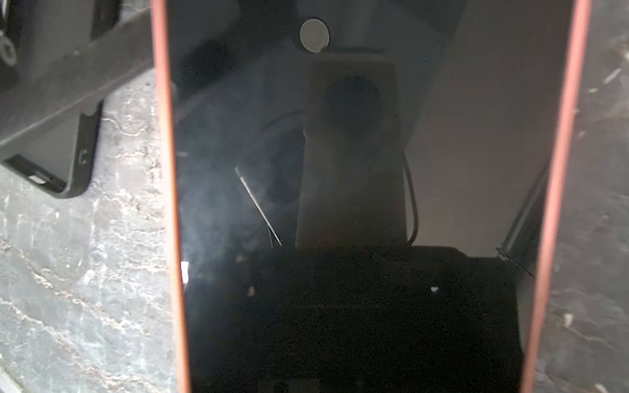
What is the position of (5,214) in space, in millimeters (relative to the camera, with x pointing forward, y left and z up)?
(248, 177, -10)

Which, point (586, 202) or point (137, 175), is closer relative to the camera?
point (586, 202)

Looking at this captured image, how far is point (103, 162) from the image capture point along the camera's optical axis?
0.206 m

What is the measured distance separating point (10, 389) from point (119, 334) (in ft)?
0.347

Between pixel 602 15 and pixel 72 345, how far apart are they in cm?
27.0

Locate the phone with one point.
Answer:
[353, 157]

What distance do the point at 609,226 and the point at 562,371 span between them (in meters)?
0.043

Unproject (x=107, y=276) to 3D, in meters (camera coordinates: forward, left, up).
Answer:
(0.208, 0.102, -0.037)

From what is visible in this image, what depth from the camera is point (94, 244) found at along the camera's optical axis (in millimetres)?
212

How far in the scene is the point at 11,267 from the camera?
248mm

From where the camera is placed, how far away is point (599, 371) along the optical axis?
107mm

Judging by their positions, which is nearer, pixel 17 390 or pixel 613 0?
pixel 613 0

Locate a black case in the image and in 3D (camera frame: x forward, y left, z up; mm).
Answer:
(81, 157), at (206, 112, 18)

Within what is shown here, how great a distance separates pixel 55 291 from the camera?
22.9cm

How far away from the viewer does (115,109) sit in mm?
200

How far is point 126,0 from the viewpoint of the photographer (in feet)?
0.639

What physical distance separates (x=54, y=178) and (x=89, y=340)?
0.081 m

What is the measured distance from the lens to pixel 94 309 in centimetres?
21.4
